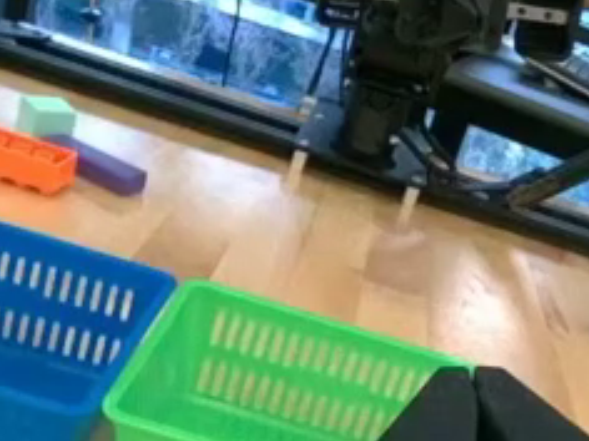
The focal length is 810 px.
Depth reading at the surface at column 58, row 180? 56.2 cm
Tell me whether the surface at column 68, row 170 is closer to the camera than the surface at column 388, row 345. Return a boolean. false
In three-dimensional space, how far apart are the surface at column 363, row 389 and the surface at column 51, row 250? 15.9 cm
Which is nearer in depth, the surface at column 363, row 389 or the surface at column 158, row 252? the surface at column 363, row 389
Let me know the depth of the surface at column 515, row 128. 109.1 cm
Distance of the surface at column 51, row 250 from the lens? 38.8 cm
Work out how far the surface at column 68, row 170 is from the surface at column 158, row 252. 9.6 cm
